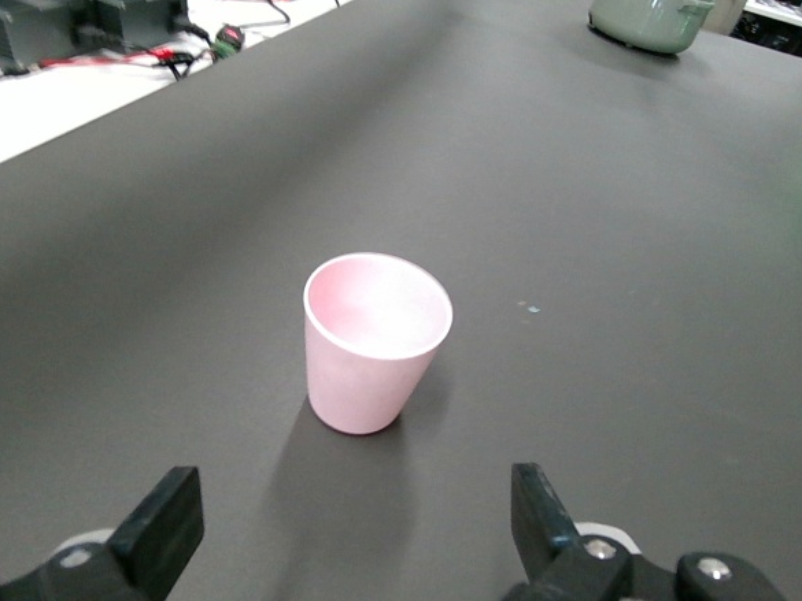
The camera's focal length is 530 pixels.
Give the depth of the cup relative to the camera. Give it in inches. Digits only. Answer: 12.1
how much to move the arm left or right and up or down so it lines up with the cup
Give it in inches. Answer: right 0.1; up 1.7
